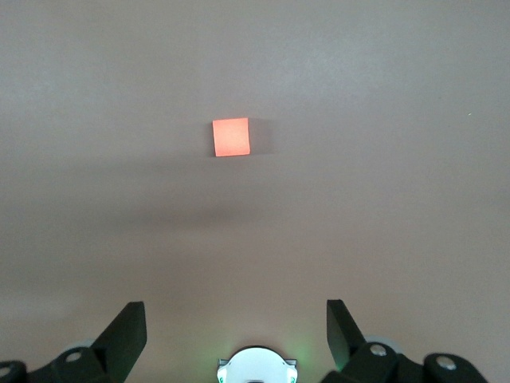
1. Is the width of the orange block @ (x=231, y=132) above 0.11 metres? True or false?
false
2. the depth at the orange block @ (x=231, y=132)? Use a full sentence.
Relative to the camera, the orange block @ (x=231, y=132) sits at a depth of 0.538 metres.
